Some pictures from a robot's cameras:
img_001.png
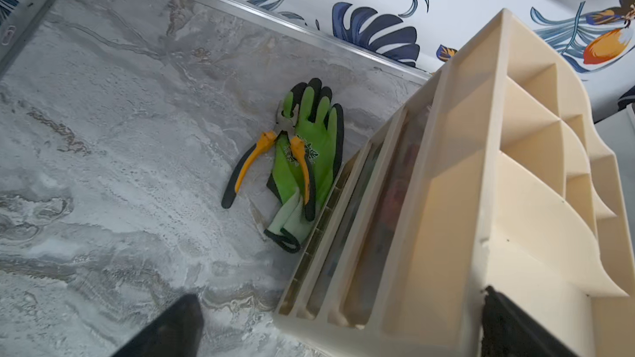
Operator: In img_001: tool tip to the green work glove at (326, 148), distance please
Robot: 325 mm.
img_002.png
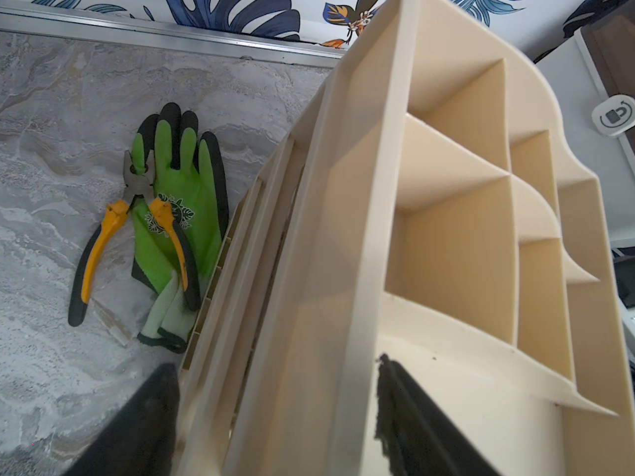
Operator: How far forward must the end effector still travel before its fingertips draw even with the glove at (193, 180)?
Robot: 261 mm.
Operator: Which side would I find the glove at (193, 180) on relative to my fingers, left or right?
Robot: Left.
